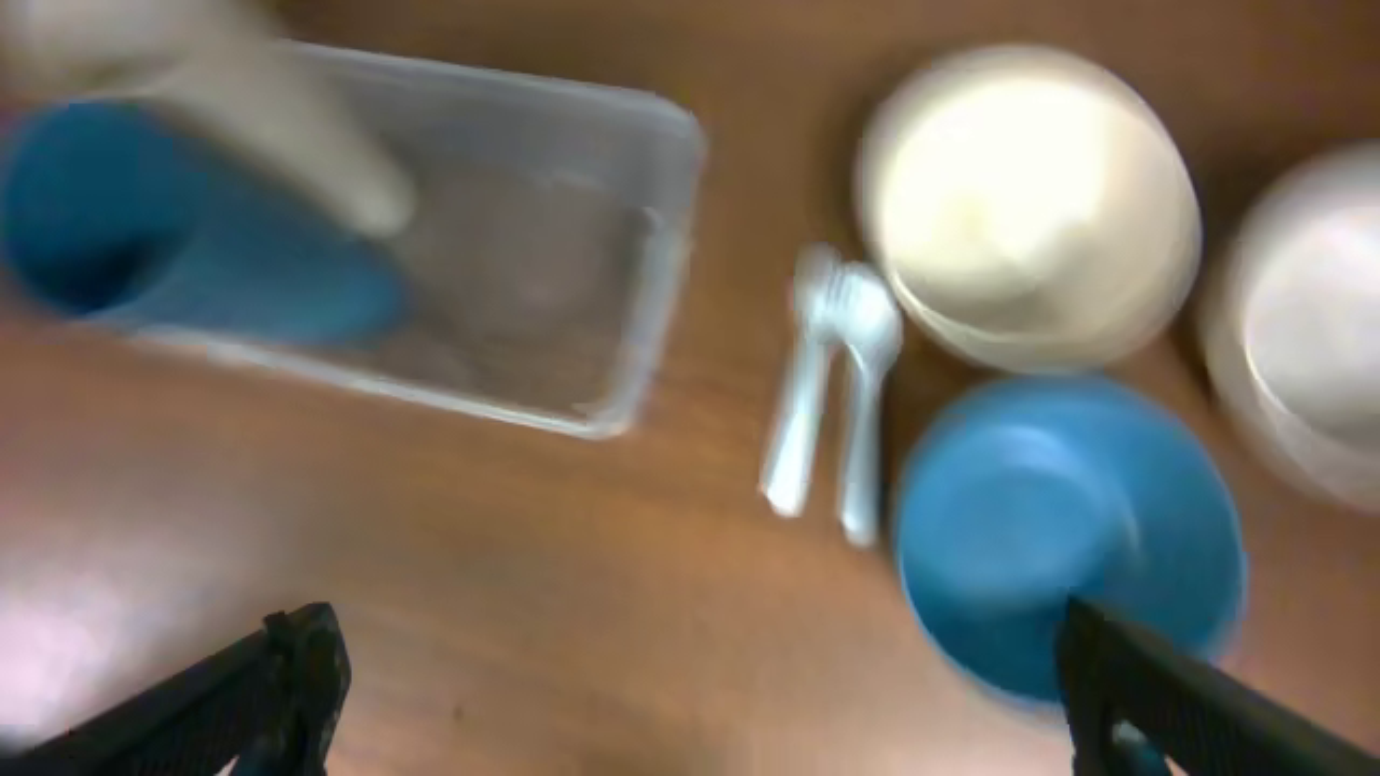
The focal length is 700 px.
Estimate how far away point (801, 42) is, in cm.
48.7
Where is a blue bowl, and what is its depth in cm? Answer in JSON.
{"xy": [1070, 529], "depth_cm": 40.8}
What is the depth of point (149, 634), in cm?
46.3
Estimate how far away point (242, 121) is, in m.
0.326
